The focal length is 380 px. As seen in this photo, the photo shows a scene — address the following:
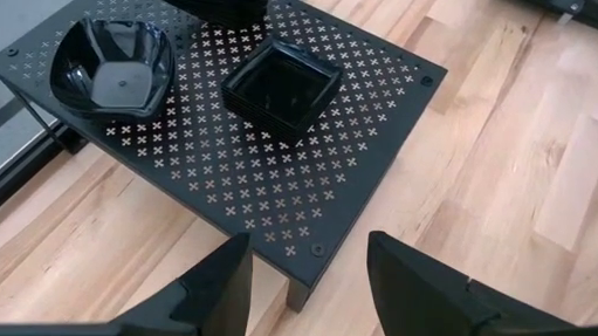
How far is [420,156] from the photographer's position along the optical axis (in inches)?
17.53

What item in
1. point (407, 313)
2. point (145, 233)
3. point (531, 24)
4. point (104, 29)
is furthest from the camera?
point (531, 24)

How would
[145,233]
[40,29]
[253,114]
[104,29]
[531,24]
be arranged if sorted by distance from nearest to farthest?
[253,114], [104,29], [40,29], [145,233], [531,24]

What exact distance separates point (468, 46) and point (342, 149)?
14.07 inches

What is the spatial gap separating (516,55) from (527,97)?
0.073 meters

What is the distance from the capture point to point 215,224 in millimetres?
248

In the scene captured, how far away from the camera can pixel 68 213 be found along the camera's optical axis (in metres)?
0.381

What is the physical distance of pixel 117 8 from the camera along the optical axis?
340 millimetres

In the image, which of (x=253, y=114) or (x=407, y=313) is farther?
(x=253, y=114)

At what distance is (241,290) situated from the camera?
0.087 m

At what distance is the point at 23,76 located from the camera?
29.5 centimetres

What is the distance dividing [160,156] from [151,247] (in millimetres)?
143

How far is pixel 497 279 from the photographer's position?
1.245ft

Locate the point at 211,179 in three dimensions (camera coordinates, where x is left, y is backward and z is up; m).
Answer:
(0.062, -0.262, -0.008)

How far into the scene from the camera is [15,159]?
1.273 ft

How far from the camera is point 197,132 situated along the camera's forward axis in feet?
0.920

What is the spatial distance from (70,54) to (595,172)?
1.789ft

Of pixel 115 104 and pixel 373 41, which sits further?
pixel 373 41

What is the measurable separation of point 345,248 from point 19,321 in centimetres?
31.7

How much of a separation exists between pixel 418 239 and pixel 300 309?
0.145 m

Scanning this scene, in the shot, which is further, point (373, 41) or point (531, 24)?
point (531, 24)

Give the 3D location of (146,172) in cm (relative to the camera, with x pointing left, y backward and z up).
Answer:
(10.8, -26.2, -0.3)

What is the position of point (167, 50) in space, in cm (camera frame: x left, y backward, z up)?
(9.6, -27.6, 8.6)
